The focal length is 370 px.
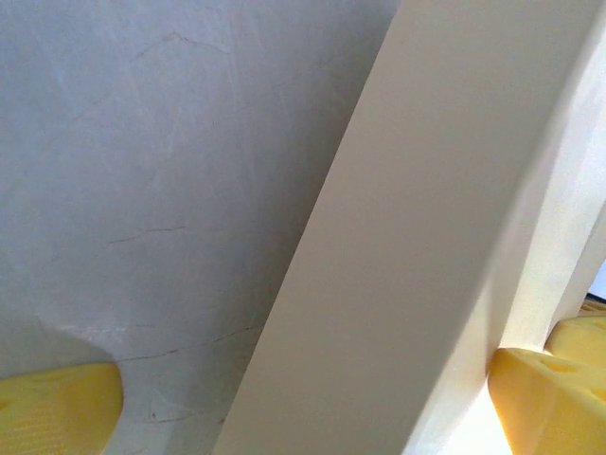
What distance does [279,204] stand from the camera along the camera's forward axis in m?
0.093

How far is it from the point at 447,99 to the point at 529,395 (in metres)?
0.063

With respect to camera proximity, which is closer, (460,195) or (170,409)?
(460,195)

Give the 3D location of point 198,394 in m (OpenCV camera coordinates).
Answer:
(-0.026, 0.044, 0.098)

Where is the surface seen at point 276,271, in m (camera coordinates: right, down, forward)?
(-0.006, 0.012, 0.100)

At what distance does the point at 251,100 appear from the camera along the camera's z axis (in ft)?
0.261

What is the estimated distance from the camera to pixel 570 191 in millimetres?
83

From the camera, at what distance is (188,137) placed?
0.074m

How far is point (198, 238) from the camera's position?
83 millimetres

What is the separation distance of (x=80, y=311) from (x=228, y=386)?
4.8 cm

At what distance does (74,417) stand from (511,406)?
0.095 metres

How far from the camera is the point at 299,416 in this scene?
0.074 m

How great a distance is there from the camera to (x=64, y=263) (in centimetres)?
6.8

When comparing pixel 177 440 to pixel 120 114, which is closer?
pixel 120 114

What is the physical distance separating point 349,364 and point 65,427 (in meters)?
0.058

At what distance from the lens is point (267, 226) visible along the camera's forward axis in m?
0.093

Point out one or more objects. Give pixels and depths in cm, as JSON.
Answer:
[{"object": "paper box", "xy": [408, 246], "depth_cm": 6.6}]
